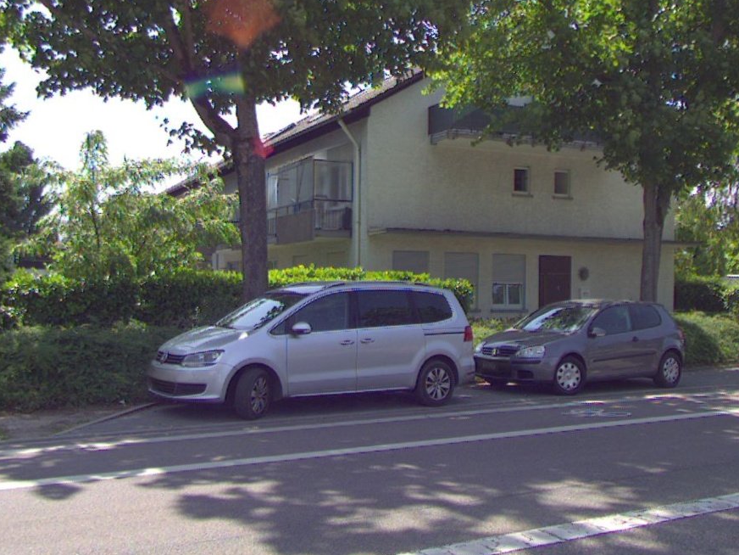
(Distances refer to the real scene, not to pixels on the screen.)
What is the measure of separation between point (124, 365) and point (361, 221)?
1389cm

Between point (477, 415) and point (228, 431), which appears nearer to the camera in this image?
point (228, 431)

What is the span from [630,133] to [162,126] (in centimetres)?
961

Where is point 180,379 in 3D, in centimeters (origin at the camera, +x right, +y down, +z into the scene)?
(-235, 122, 1015)

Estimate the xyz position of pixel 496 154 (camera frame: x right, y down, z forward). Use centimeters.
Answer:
(396, -376, 2715)

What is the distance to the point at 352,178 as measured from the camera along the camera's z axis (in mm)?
25265

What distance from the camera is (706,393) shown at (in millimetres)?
13225

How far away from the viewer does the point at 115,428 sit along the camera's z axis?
9.22 meters

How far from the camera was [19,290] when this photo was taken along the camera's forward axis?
49.0 feet

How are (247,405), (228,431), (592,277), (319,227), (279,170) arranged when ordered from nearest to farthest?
(228,431) < (247,405) < (319,227) < (592,277) < (279,170)

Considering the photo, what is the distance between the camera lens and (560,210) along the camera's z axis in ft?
93.0

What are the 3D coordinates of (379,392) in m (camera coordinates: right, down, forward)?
(0.13, 1.65, 12.54)

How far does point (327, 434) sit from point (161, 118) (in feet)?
25.4

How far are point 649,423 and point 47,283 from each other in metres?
10.8

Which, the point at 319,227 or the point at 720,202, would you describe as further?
the point at 720,202

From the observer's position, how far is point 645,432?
9035 mm

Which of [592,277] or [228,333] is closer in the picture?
[228,333]

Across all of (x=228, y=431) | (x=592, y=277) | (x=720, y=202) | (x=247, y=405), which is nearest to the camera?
(x=228, y=431)

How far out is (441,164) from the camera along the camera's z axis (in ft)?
86.1

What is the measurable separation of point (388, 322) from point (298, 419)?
229cm

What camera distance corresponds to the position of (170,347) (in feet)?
34.2

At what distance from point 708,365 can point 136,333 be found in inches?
475

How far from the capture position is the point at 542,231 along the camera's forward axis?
86.7 feet
